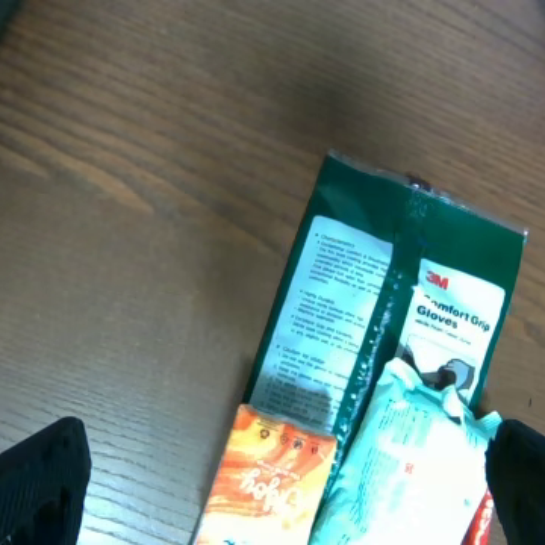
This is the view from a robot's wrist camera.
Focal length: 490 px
* **lateral correction for the pale green wipes packet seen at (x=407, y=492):** right
* **tool-frame up/down offset to the pale green wipes packet:** 13cm down
